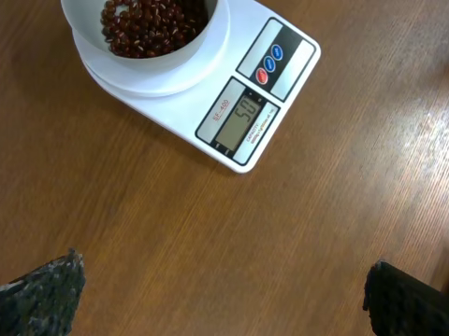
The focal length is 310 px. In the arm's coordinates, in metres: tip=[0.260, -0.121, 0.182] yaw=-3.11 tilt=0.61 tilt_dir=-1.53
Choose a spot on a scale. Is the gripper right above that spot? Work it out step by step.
Scale: at (220, 99)
Going straight down, the gripper lands at: (228, 235)
Error right in the image ≈ -0.010 m
Error up in the image ≈ 0.125 m
Image right, in the arm's axes = (cos(yaw), sin(yaw)) = (cos(-3.11), sin(-3.11)) = (-1.000, -0.032)
Image up, in the arm's axes = (-sin(yaw), cos(yaw)) = (0.032, -1.000)
Move = error right · image right + error up · image up = -0.010 · (-1.000, -0.032) + 0.125 · (0.032, -1.000) = (0.014, -0.125) m
New position = tip + move = (0.260, -0.121) + (0.014, -0.125) = (0.274, -0.246) m
Length of the move = √(0.014² + (-0.125)²) = 0.126 m
Lined up (within 0.02 m)? 0.126 ≥ 0.02, so no
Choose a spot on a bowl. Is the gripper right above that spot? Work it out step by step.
Bowl: at (174, 60)
Going straight down, the gripper lands at: (228, 235)
Error right in the image ≈ -0.045 m
Error up in the image ≈ 0.138 m
Image right, in the arm's axes = (cos(yaw), sin(yaw)) = (cos(-3.11), sin(-3.11)) = (-1.000, -0.032)
Image up, in the arm's axes = (-sin(yaw), cos(yaw)) = (0.032, -1.000)
Move = error right · image right + error up · image up = -0.045 · (-1.000, -0.032) + 0.138 · (0.032, -1.000) = (0.049, -0.137) m
New position = tip + move = (0.260, -0.121) + (0.049, -0.137) = (0.309, -0.258) m
Length of the move = √(0.049² + (-0.137)²) = 0.145 m
Lined up (within 0.02 m)? 0.145 ≥ 0.02, so no
